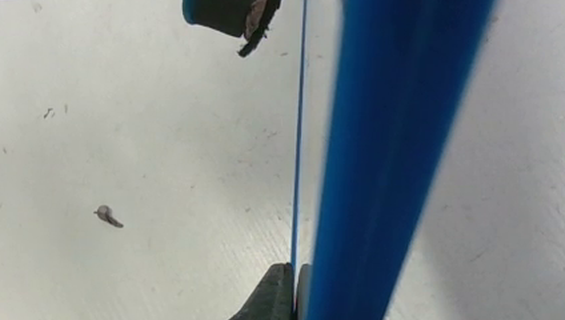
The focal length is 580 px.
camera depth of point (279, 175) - 32 centimetres
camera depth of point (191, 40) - 36 centimetres
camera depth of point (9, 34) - 44 centimetres
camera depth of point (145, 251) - 35 centimetres
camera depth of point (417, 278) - 27 centimetres
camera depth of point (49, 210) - 38 centimetres
